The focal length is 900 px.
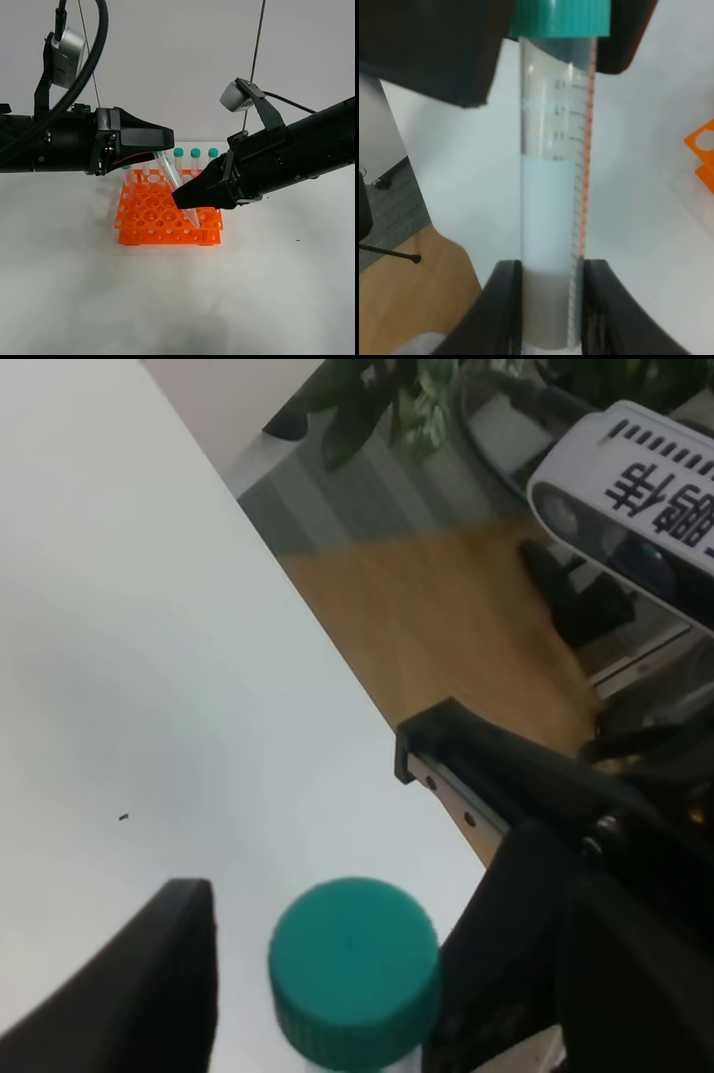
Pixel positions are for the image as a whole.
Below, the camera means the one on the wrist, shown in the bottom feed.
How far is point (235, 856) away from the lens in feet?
1.73

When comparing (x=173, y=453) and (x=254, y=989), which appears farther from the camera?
(x=173, y=453)

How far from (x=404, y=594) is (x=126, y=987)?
2526 mm

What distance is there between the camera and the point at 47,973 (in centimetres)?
39.9

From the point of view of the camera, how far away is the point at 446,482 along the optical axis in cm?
344.2

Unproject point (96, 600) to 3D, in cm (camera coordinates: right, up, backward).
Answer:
(-15.8, 7.0, -55.2)

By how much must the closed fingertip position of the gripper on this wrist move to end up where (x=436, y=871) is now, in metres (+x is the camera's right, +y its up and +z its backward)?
(0.056, -0.088, -0.563)

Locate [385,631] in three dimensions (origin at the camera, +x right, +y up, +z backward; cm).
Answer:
(7.6, 22.0, -235.8)

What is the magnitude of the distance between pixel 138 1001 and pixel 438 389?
143.2 cm

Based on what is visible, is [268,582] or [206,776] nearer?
[206,776]

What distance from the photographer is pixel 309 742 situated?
64.6 cm

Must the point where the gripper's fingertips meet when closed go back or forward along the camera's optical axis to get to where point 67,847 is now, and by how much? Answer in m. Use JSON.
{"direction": "forward", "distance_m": 0.318}

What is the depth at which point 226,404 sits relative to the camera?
99.3 cm

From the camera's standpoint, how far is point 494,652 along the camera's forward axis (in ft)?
9.46

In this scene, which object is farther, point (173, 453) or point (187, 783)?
point (173, 453)

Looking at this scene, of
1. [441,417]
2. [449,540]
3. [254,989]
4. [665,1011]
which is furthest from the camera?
[449,540]

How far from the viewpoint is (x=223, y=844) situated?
1.720ft

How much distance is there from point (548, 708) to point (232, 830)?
100.69 inches

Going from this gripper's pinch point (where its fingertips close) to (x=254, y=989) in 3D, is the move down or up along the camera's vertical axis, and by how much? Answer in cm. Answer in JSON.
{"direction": "down", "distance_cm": 11.5}

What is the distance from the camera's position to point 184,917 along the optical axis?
115 millimetres

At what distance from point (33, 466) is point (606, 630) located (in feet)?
11.28

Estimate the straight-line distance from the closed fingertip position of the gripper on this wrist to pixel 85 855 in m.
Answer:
0.35

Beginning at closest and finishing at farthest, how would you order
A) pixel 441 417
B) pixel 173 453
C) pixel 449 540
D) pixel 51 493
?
1. pixel 51 493
2. pixel 173 453
3. pixel 441 417
4. pixel 449 540

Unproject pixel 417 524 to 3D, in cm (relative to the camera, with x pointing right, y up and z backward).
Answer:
(19.7, 62.4, -294.9)

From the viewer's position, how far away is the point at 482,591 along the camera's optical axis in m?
3.09

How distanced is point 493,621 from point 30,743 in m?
2.65

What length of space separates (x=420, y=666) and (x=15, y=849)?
202.4 cm
